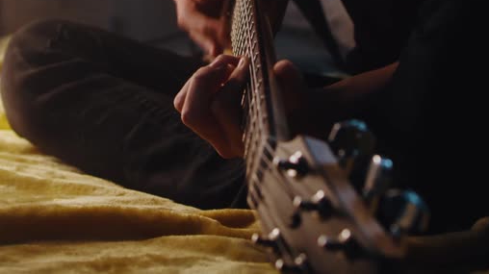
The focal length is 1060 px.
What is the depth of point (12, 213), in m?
0.673
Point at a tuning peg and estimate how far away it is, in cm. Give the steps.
Position in the image: (351, 143)
Opposite edges: (347, 121), (356, 165)
Size in the image = √((356 − 347)² + (165 − 121)²) = 45 px
Real size ≈ 2.1 cm
Distance from the camera = focal length × real size ÷ size in the image = 1060 × 2.1 ÷ 45 = 49.5 cm
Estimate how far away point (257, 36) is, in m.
0.649
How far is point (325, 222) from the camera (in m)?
0.481
